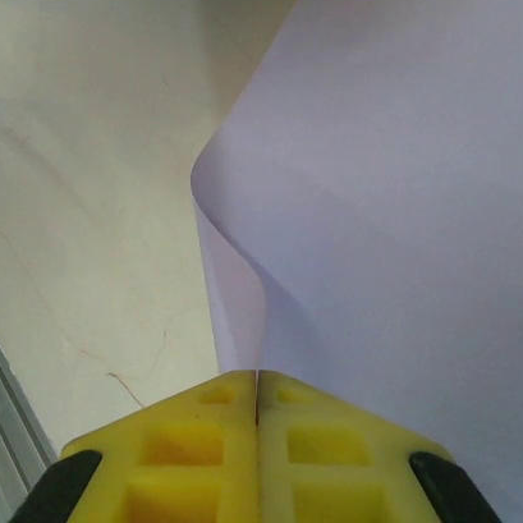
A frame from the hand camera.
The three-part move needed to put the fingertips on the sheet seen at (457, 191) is 3.7 cm right, 3.5 cm up and 1.6 cm forward.
